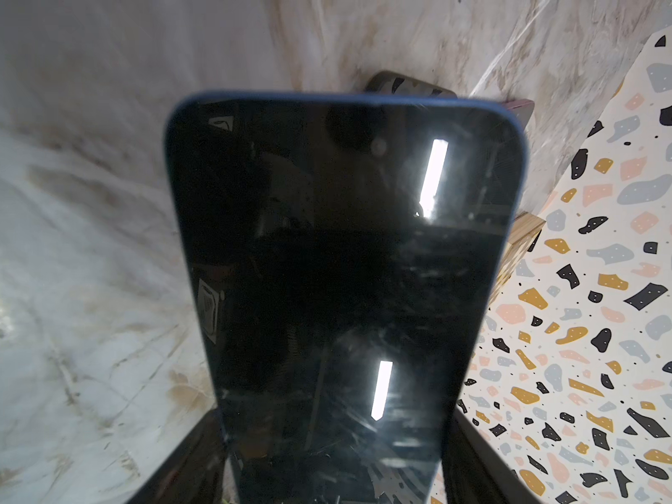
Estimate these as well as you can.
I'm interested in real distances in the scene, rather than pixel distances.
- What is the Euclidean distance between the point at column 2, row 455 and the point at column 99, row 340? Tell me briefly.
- They're about 61 mm apart.
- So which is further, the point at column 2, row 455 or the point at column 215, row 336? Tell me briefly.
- The point at column 2, row 455 is farther.
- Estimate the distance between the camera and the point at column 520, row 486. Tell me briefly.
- About 61 mm.
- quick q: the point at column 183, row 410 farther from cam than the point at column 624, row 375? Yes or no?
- no
